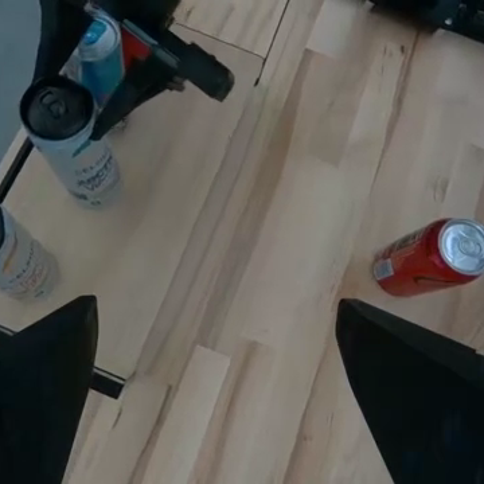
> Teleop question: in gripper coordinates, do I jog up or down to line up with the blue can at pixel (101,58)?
up
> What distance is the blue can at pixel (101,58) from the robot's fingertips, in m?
0.322 m
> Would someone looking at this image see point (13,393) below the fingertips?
yes
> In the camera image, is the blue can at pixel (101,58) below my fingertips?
no
